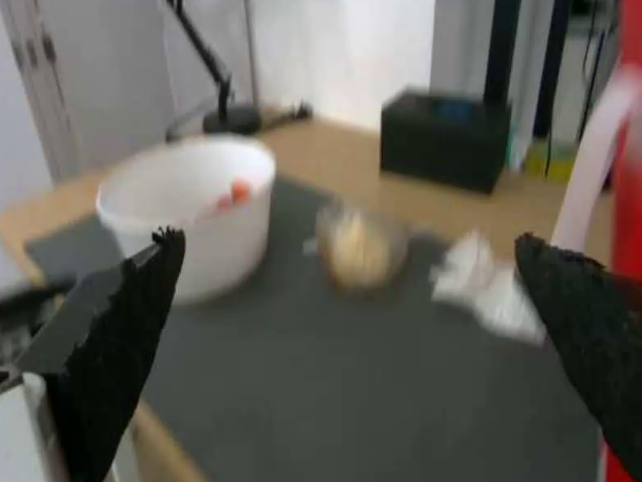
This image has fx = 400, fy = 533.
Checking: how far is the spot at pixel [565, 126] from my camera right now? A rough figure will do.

167 cm

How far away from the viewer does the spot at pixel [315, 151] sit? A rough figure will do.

85 cm

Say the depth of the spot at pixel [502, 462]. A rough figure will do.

32 cm

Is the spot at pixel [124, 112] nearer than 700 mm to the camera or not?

no

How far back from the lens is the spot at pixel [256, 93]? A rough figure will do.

118 cm

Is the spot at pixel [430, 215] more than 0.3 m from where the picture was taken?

yes

